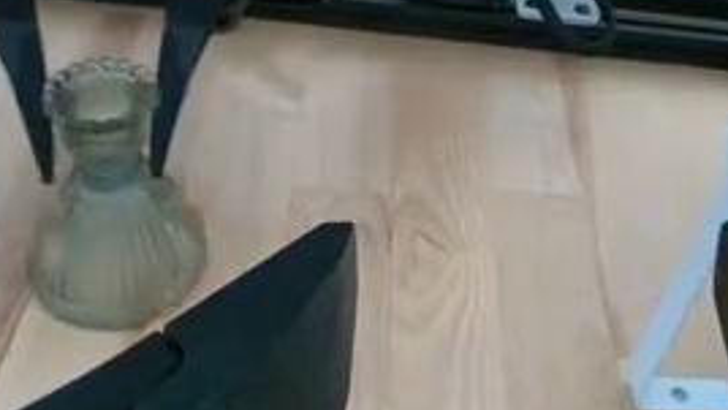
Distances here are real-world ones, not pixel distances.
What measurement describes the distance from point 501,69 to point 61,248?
0.832ft

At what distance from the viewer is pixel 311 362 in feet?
0.284

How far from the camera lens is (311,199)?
16.01 inches

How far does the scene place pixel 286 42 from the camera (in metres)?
0.485

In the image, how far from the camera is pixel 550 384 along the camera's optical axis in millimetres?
351

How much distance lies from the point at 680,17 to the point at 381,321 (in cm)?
30.5

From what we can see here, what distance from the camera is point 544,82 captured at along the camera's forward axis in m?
0.482

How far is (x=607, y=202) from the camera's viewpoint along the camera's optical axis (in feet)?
1.386

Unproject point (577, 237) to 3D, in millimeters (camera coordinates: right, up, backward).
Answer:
(100, -15, -405)

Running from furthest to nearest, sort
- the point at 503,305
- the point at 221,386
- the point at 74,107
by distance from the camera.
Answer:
the point at 503,305 > the point at 74,107 > the point at 221,386

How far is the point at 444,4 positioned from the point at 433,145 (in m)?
0.103

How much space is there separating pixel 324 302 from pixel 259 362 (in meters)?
0.018

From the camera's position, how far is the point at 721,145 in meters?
0.460

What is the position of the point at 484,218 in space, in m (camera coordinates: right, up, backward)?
(0.057, -0.006, -0.408)

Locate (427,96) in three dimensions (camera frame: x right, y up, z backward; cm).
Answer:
(3.5, 5.8, -46.5)

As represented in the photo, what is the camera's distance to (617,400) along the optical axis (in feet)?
1.140

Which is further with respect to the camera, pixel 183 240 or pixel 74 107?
pixel 183 240

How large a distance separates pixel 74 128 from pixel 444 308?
16.1cm

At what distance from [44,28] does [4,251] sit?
0.500 feet

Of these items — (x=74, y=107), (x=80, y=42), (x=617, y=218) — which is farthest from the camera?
(x=80, y=42)

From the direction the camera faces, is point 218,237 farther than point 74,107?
Yes

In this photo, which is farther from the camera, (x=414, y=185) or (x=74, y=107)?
(x=414, y=185)

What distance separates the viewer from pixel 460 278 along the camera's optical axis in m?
0.383
